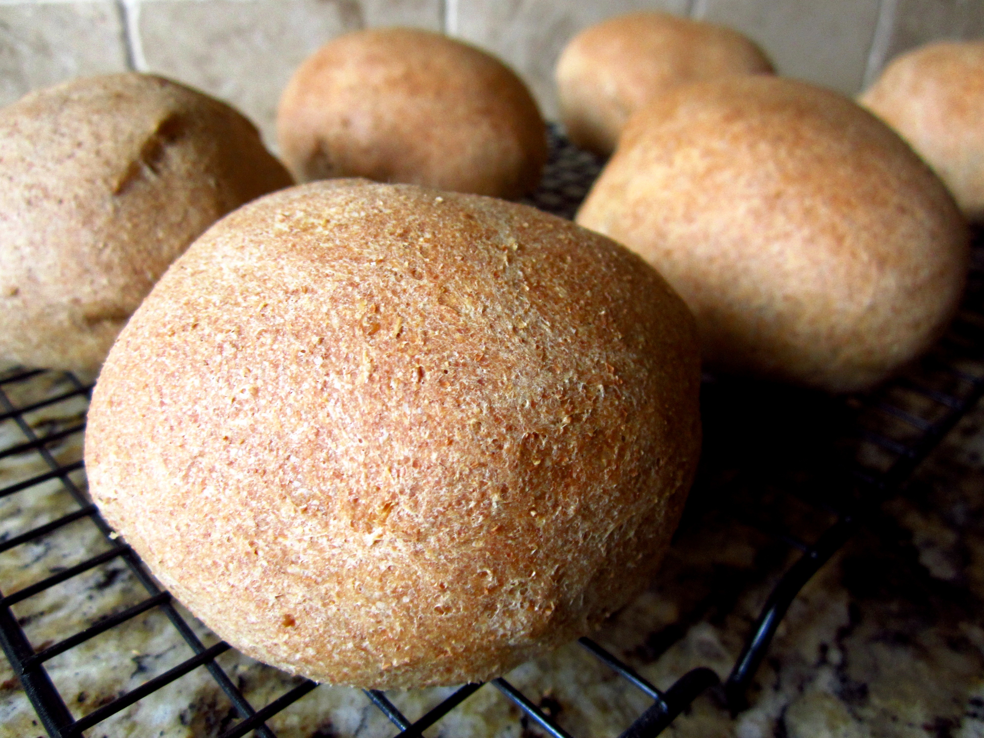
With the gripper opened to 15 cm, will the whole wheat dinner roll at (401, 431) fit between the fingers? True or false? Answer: True
